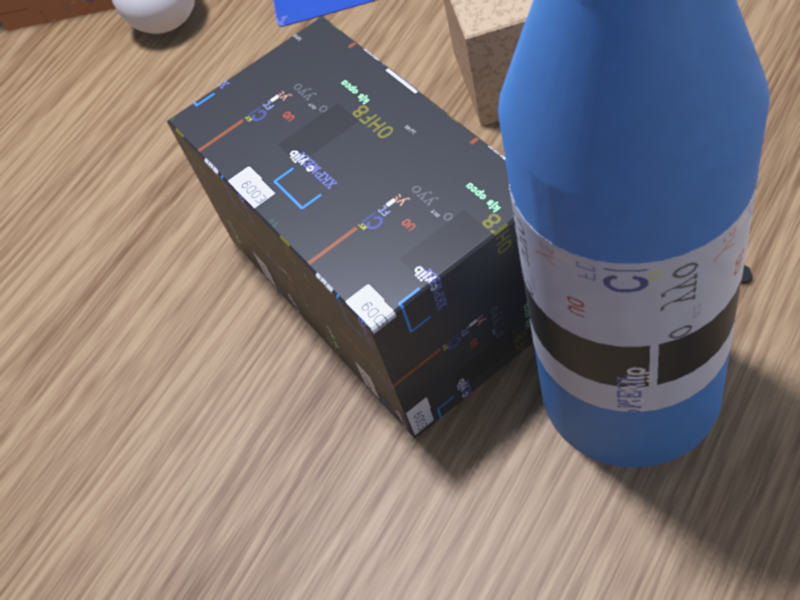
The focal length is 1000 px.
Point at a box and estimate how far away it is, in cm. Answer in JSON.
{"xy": [367, 217], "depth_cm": 30.8}
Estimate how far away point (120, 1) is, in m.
0.467
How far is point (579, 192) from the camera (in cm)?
21.4
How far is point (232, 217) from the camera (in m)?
0.366
